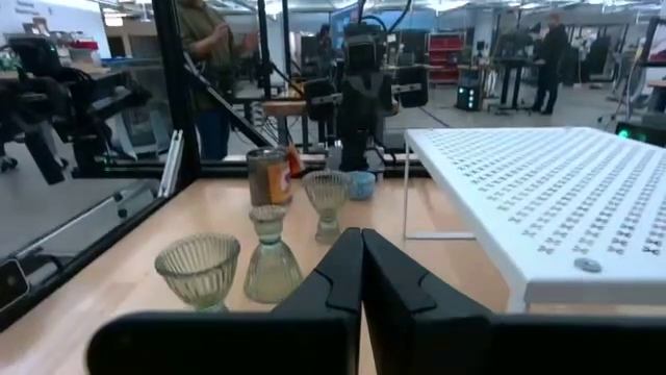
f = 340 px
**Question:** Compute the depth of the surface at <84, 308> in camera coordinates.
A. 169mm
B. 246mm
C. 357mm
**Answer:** C. 357mm

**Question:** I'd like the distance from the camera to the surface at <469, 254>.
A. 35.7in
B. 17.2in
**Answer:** B. 17.2in

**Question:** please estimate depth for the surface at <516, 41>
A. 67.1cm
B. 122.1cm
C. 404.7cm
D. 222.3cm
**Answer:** C. 404.7cm

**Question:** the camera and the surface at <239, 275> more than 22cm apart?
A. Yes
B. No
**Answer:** A. Yes

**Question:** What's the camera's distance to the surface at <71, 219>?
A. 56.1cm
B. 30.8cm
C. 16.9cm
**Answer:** A. 56.1cm

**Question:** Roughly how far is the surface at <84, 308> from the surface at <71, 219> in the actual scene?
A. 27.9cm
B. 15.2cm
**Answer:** A. 27.9cm

